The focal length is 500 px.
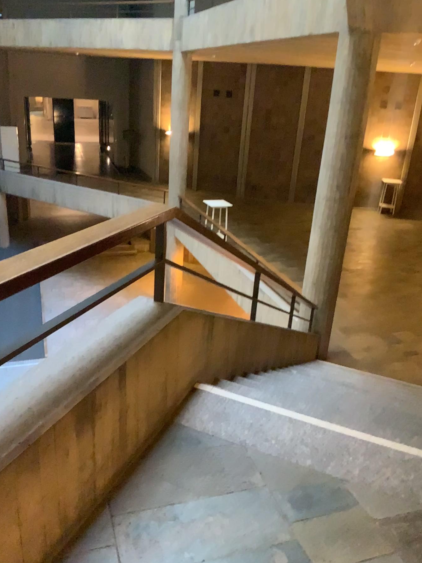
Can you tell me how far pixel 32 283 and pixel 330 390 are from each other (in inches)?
97.4

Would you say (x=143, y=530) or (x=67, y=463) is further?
(x=143, y=530)

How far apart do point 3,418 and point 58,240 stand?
1.76 feet

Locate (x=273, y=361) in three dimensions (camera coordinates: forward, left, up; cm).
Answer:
(385, -48, -61)

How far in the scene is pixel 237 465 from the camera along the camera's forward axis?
2047mm

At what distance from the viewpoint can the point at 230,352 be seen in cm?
316

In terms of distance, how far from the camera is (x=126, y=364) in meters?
1.81

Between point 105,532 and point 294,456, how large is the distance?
0.83 meters

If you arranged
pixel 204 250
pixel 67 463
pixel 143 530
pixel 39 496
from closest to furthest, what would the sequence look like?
pixel 39 496 < pixel 67 463 < pixel 143 530 < pixel 204 250

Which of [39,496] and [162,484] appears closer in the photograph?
[39,496]

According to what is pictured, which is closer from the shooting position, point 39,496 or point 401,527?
point 39,496

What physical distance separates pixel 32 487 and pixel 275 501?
91 centimetres

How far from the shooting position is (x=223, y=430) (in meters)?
2.24

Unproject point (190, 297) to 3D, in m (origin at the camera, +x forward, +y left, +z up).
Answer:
(2.66, 0.11, -0.09)

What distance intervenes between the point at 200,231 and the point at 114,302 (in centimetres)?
64

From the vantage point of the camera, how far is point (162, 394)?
2.21m

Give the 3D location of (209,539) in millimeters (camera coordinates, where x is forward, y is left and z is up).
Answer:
(1696, 5, -865)

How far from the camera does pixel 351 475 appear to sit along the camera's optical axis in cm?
206

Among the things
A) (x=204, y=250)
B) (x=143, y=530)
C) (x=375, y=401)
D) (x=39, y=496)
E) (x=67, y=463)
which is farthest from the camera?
(x=375, y=401)

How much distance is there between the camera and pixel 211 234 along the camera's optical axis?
8.66 ft

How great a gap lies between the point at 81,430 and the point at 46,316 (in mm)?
388

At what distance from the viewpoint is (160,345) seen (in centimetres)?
208

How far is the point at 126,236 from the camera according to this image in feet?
5.90
